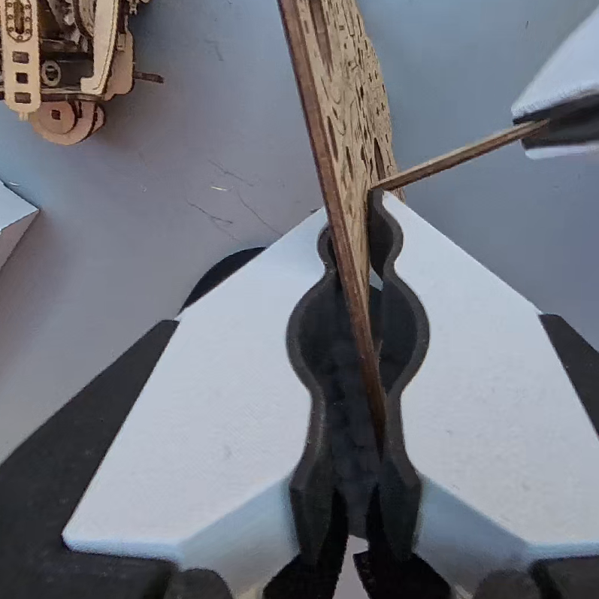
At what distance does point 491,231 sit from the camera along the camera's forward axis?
0.277m

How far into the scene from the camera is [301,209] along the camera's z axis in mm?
283

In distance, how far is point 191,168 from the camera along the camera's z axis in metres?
0.280

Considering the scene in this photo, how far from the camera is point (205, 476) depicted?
0.245 ft

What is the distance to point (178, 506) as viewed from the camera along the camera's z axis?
0.072m

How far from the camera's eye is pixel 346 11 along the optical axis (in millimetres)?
170

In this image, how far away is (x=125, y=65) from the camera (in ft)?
0.773

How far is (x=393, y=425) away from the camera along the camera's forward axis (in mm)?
76
